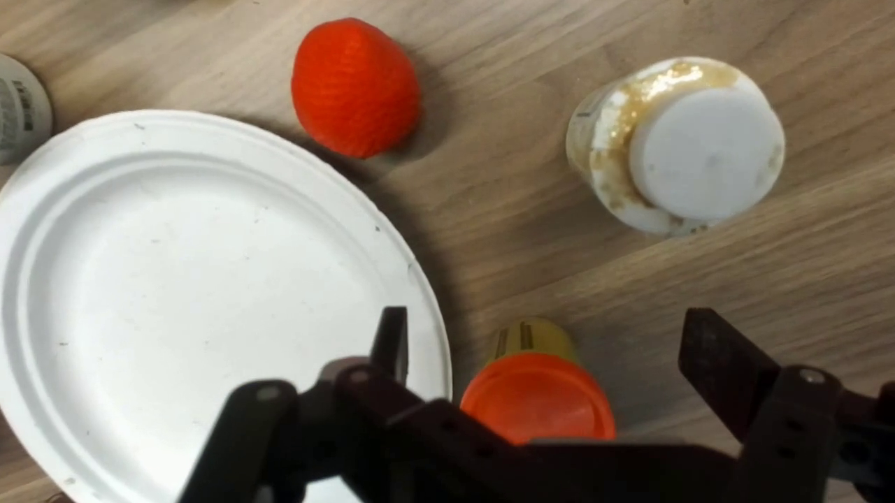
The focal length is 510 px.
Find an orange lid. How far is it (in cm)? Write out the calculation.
Location: (539, 402)
Edges: (462, 401), (603, 393)
Apparent size = √((603 - 462)² + (401 - 393)²) = 141 px
True size ≈ 4.5 cm
Distance from the camera = focal length · true size / apparent size = 510 · 4.5 / 141 = 16.3 cm
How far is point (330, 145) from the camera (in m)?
0.177
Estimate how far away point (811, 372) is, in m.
0.116
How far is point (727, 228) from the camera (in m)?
0.195
